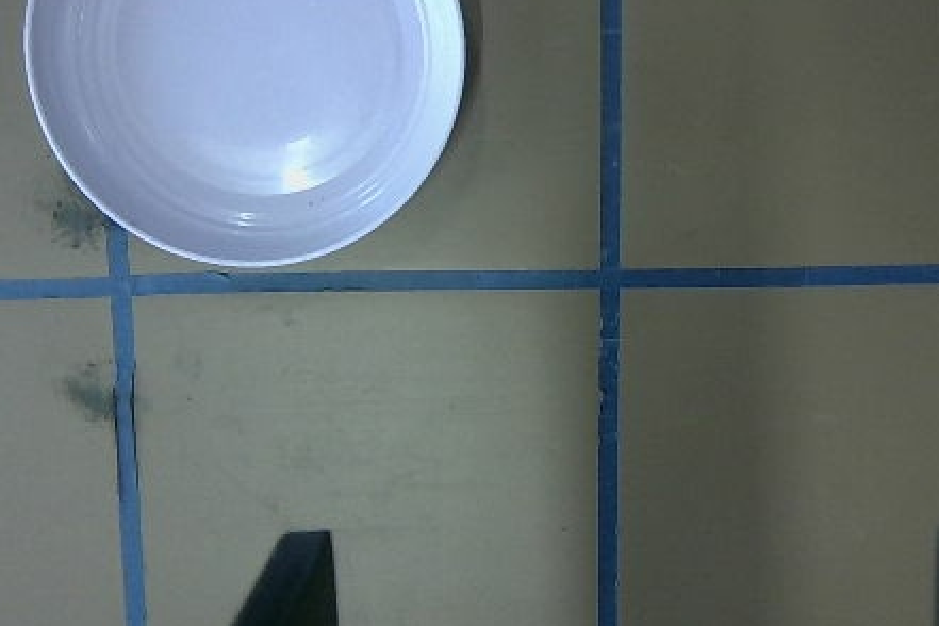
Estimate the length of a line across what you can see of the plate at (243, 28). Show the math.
Actual span: about 19.8 cm
Edge pixels: (24, 45), (463, 45)
Apparent span = 463 - 24 = 439 px
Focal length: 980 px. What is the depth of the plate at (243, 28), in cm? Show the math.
Depth = focal length * actual span / apparent span = 980 * 19.8 / 439 = 44.2 cm
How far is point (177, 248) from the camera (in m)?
0.455
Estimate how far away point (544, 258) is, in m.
0.487
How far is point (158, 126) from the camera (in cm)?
47.1
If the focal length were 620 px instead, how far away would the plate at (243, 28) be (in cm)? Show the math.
Depth = focal length * actual span / apparent span = 620 * 19.8 / 439 = 28.0 cm
